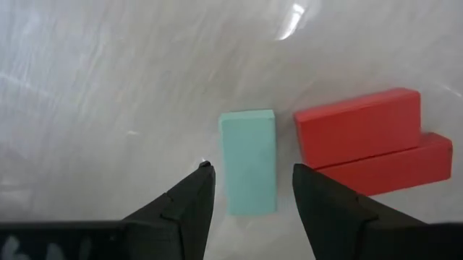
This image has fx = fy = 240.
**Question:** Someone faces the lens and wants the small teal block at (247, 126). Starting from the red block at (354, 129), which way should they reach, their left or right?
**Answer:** right

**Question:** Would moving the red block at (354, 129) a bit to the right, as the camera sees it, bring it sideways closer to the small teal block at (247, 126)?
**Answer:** no

